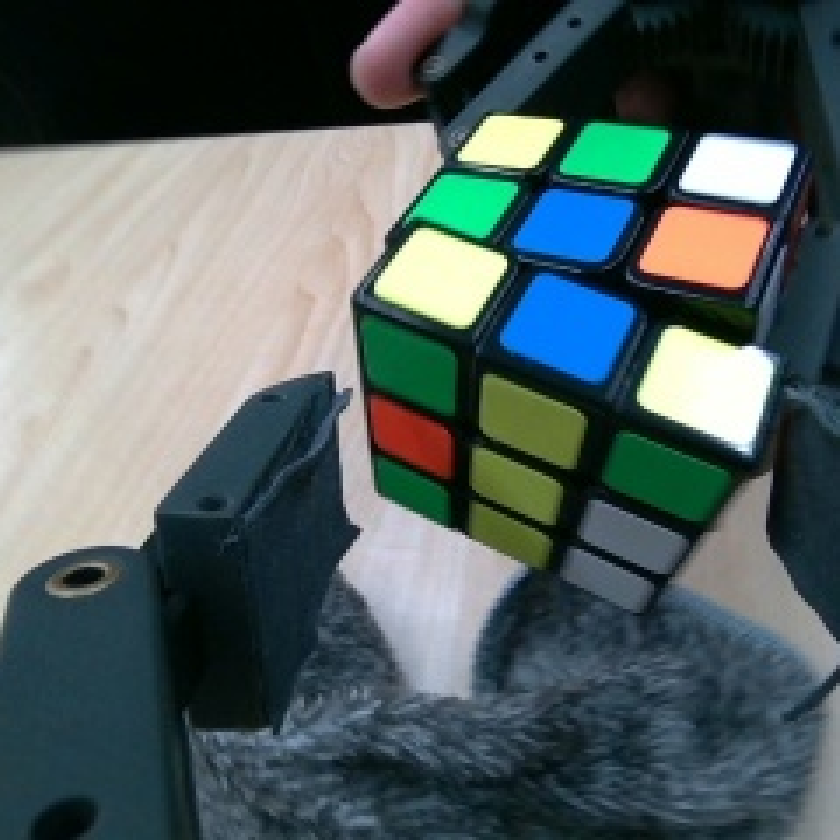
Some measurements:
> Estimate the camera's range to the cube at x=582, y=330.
108 mm
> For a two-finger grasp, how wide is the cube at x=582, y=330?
59 mm
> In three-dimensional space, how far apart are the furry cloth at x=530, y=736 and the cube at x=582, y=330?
86 mm
